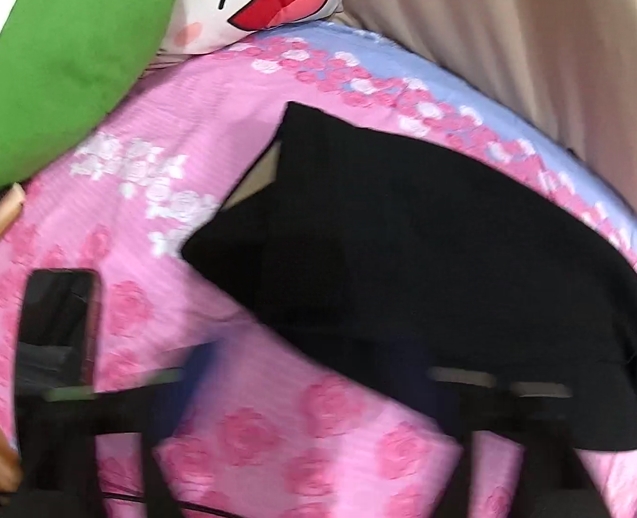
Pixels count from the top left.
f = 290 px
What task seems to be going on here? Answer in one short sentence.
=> The gripper seems to be handling or folding a black piece of cloth on a bed.
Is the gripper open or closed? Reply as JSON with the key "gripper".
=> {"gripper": "open"}
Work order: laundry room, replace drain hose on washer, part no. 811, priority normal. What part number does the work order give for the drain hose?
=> Part no. 811
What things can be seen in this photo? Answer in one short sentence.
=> There is a folded black cloth item, a dark phone, a green cushion-like object, a white one with a red patch, a floral sheet, a beige cloth and part of a gripper.
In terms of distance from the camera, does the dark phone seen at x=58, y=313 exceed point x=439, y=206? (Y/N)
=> N
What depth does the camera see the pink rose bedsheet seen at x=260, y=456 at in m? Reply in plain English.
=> That's 0.14 m.
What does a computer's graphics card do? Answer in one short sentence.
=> It produces the images that are shown on the screen.
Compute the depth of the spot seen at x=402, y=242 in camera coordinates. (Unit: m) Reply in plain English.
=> Roughly 0.21 m from the viewpoint.
